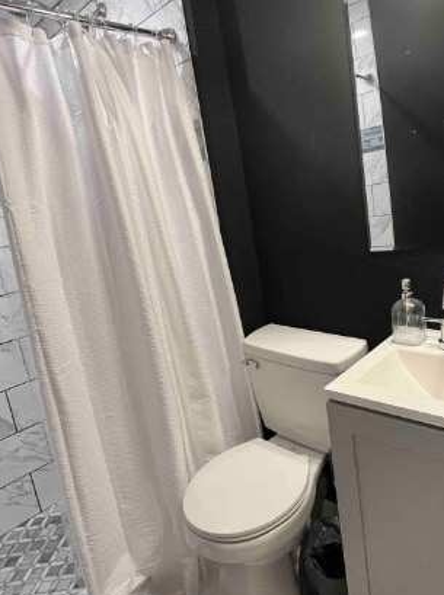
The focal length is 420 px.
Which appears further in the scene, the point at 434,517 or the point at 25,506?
the point at 25,506

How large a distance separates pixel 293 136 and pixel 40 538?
6.84 feet

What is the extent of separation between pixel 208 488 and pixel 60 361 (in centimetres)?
61

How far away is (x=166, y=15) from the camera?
5.07 ft

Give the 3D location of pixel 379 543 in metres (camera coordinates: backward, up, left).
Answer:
(-1.04, -0.60, -0.39)

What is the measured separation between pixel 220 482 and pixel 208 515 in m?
0.14

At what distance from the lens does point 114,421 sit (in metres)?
1.41

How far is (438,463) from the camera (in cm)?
87

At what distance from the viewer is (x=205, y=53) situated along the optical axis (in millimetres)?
1544

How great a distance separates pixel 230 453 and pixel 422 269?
0.91 m

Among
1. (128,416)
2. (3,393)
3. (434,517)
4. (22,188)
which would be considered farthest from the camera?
(3,393)

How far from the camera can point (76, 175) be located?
127 centimetres

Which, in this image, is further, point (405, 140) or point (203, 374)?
point (203, 374)

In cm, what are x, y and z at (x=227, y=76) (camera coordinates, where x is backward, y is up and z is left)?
(-162, 88, -3)

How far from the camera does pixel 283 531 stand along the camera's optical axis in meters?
1.22

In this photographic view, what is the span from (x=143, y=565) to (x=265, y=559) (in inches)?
19.3

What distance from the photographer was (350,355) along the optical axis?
136cm

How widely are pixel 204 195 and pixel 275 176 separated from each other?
0.29 metres

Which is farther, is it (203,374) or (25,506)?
(25,506)

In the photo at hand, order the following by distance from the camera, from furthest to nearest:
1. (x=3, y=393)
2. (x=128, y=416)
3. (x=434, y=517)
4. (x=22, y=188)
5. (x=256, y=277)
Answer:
1. (x=3, y=393)
2. (x=256, y=277)
3. (x=128, y=416)
4. (x=22, y=188)
5. (x=434, y=517)

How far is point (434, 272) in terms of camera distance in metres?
1.24

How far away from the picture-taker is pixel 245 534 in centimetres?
118

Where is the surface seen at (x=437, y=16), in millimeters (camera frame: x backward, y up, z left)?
(-1053, 751, -576)
